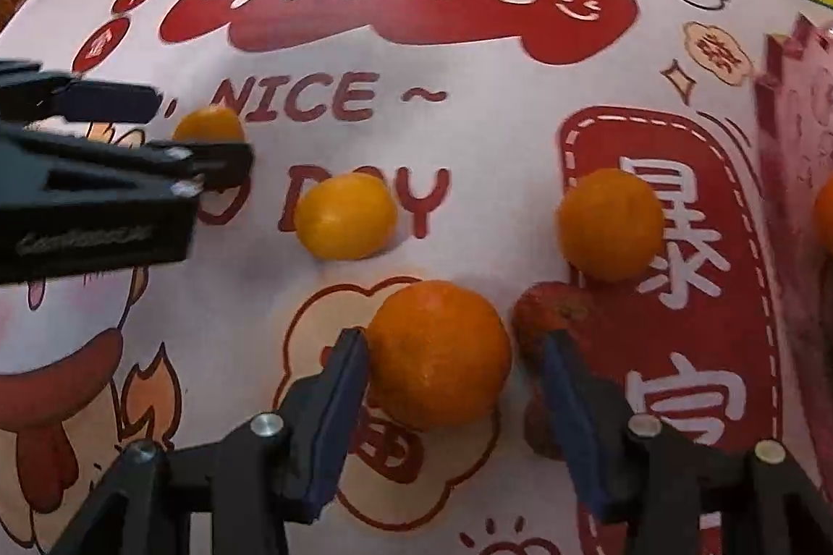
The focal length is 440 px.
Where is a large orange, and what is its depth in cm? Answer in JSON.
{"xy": [440, 353], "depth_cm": 11.2}
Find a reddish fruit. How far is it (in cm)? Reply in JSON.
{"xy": [551, 317], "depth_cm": 12.8}
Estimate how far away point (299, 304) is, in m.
0.15
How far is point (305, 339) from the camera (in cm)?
14.9
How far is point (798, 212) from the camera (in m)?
0.15
